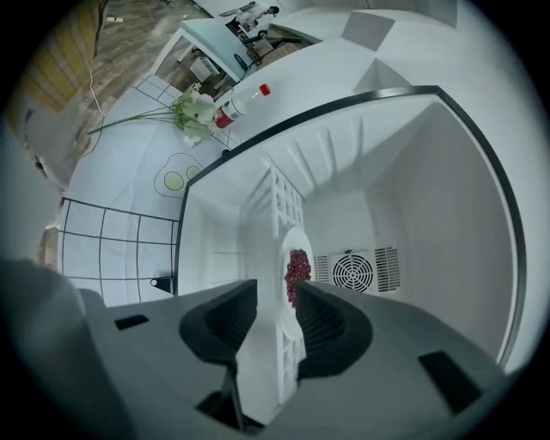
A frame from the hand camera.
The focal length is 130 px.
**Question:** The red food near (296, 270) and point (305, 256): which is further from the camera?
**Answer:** Of the two, the red food near (296, 270) and point (305, 256), the farther is point (305, 256).

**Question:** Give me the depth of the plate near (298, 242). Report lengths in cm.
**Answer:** Measured from the camera, the plate near (298, 242) is 18.8 cm away.

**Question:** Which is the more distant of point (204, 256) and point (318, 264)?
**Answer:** Comparing how far point (204, 256) and point (318, 264) are from the camera, the farther is point (318, 264).

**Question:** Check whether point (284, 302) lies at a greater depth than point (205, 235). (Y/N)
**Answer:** N

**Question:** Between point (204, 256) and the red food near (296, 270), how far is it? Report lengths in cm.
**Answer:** Measured point to point, the red food near (296, 270) and point (204, 256) are 17.6 cm apart.

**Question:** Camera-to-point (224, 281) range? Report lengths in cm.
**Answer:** Point (224, 281) has a depth from the camera of 24.8 cm.

